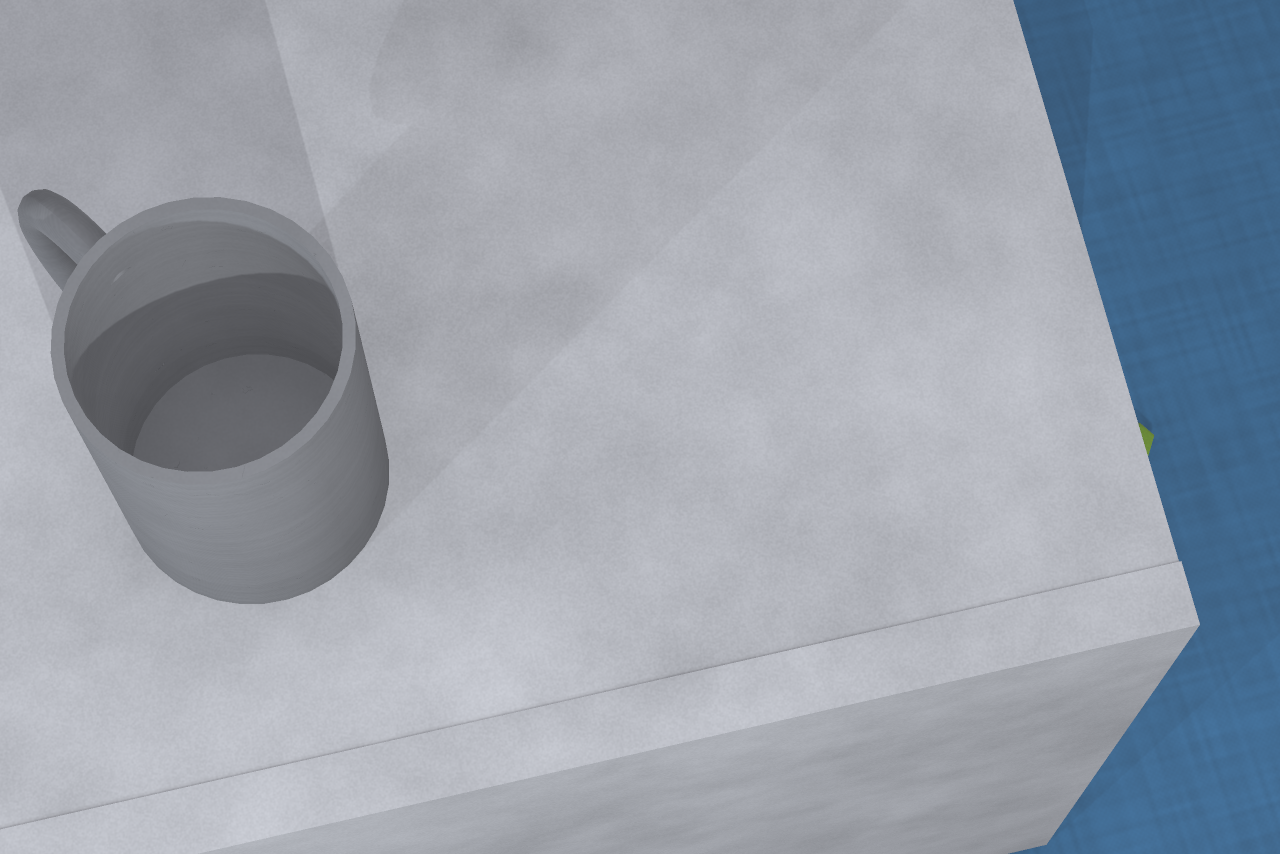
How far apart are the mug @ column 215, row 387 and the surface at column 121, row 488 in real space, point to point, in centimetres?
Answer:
Somewhere around 9 centimetres.
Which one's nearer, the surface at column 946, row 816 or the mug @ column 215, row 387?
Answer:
That's the mug @ column 215, row 387.
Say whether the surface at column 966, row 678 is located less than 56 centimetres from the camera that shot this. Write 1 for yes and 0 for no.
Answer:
0
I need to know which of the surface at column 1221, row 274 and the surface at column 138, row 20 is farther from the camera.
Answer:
I think the surface at column 1221, row 274.
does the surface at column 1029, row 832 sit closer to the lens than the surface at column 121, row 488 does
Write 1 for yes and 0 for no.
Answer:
0
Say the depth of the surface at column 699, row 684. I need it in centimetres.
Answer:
Estimated at 80 centimetres.
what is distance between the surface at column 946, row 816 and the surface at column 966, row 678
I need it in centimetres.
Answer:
About 20 centimetres.
